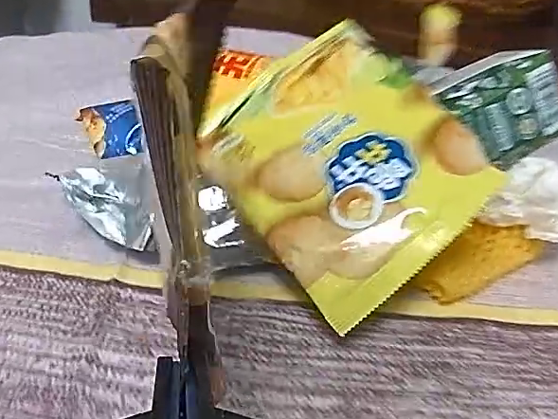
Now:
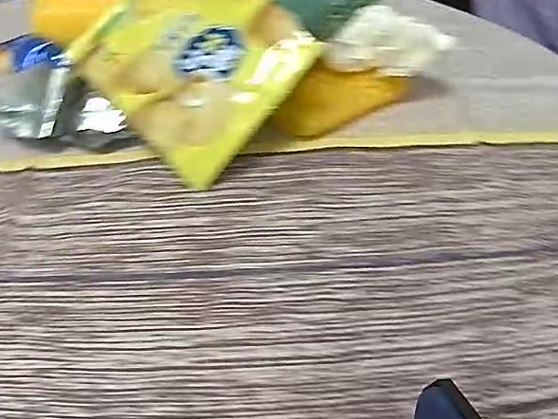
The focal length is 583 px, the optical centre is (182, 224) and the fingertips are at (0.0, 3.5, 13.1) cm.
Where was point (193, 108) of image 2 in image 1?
[346, 230]
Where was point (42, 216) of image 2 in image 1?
[129, 357]
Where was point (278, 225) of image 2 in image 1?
out of view
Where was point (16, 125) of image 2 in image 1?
[102, 218]
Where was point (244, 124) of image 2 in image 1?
[406, 262]
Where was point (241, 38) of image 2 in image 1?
[409, 153]
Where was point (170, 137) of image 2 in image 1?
[311, 264]
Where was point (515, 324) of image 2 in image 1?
out of view
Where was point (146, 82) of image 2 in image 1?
[286, 189]
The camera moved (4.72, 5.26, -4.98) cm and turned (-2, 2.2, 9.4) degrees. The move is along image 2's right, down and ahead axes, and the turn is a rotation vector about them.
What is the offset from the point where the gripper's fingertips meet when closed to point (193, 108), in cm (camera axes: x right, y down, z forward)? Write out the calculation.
Match in image 1: (346, 230)
Lens distortion: small
Corrected for the turn = (346, 230) rotated by (2, -2.2, -9.4) degrees = (319, 185)
Parallax in x = 319 - 193 = 126 px
Pixels from centre = 319 - 182 = 137 px
Depth = (focal length · move right - pixels from centre · move ahead) / parallax = (583 · 4.72 - 137 · (-4.98)) / 126 = (2751.76 - (-682.26)) / 126 = 3434.02 / 126 = 27.3 cm
Right of the camera = (x - centre x) · depth / focal length = (193 - 182) · 27.3 / 583 = 0.5 cm
Down from the camera = (y - centre y) · depth / focal length = (108 - 224) · 27.3 / 583 = -5.4 cm
From the fingertips = (right, down, depth) - fingertips = (0.5, -5.4, 27.3) - (0.0, 3.5, 13.1) = (0.5, -8.9, 14.2) cm
Between the fingers? no
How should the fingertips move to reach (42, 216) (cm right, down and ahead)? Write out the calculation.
Match in image 1: (129, 357)
Lens distortion: small
Corrected for the turn = (129, 357) rotated by (2, -2.2, -9.4) degrees = (128, 345)
Parallax in y = 345 - 216 = 129 px
Pixels from centre = 345 - 224 = 121 px
Depth = (focal length · move down - pixels from centre · move ahead) / parallax = (583 · 5.26 - 121 · (-4.98)) / 129 = (3066.58 - (-602.58)) / 129 = 3669.16 / 129 = 28.4 cm
Right of the camera ≈ -7.0 cm
Down from the camera ≈ -0.4 cm
From the fingertips = (right, down, depth) - fingertips = (-7.0, -0.4, 28.4) - (0.0, 3.5, 13.1) = (-7.0, -3.9, 15.3) cm
Between the fingers? no
